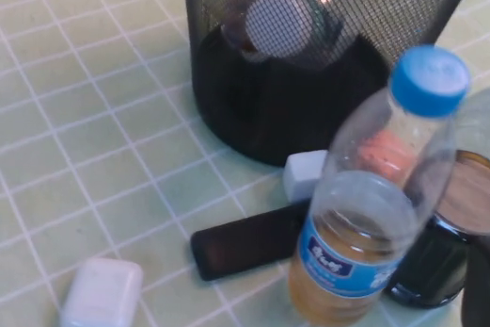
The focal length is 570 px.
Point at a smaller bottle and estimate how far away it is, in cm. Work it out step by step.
Pixel: (362, 223)
Edges: (327, 160), (431, 212)
Size in the image = √((431 − 327)² + (212 − 160)²) = 116 px
Real size ≈ 5.9 cm
Depth = focal length × real size / size in the image = 570 × 5.9 / 116 = 29.0 cm
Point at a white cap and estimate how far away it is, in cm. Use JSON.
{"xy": [278, 18], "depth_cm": 36.4}
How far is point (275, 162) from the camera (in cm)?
45.6
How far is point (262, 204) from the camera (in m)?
0.44
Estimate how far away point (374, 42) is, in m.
0.38
